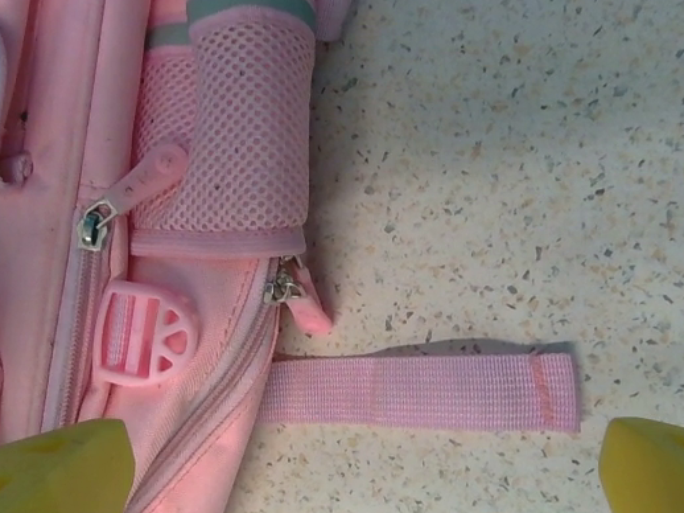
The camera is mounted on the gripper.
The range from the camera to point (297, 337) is twenty-one centimetres.
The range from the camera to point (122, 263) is eighteen centimetres.
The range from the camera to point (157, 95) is nineteen centimetres.
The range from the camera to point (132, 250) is eighteen centimetres.
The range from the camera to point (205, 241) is seventeen centimetres.
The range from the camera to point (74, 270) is eighteen centimetres.
